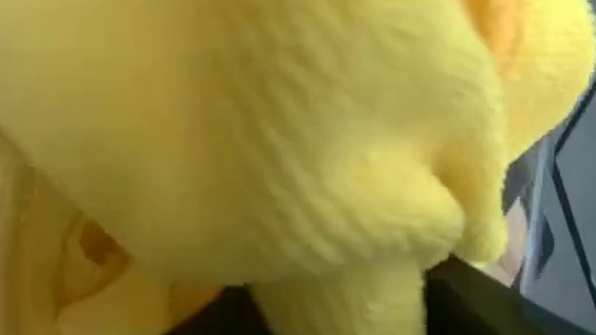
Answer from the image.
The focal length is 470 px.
Right now, the yellow towel @ (347, 321) is 4 centimetres from the gripper tips.
